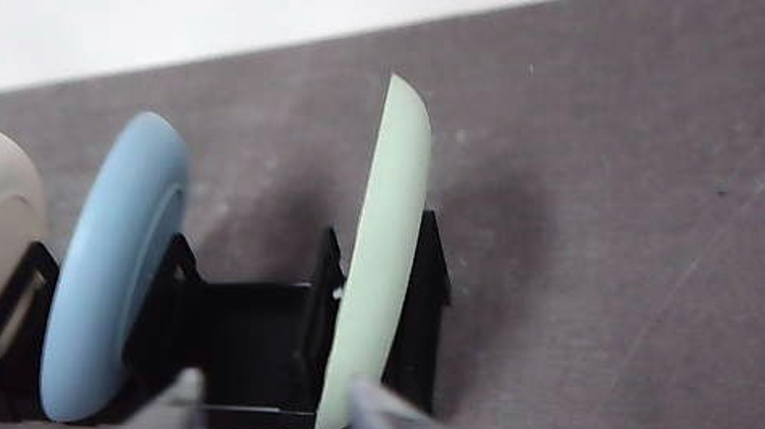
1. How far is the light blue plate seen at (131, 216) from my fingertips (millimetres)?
266
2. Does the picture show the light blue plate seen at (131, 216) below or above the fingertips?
above
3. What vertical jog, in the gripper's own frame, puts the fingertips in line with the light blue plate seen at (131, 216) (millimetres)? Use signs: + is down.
47
